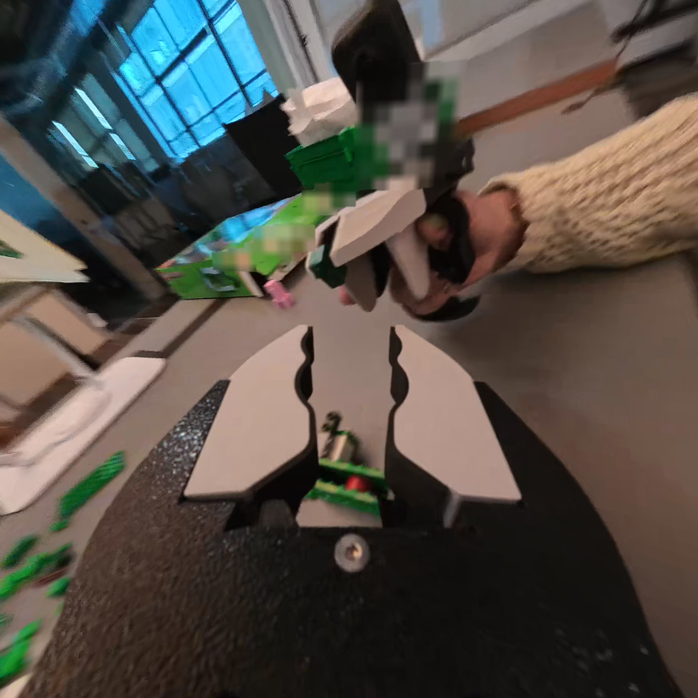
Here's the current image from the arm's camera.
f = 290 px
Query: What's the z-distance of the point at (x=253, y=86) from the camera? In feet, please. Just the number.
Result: 12.7
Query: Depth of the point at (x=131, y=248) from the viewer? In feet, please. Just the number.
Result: 10.9
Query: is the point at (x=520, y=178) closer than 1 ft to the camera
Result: Yep
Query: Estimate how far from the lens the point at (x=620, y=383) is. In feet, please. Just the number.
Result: 0.6
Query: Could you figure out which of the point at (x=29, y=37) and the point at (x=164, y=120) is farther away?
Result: point at (x=164, y=120)
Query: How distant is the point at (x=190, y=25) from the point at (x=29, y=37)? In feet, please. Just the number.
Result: 5.7
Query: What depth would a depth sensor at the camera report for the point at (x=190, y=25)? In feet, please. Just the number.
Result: 11.8
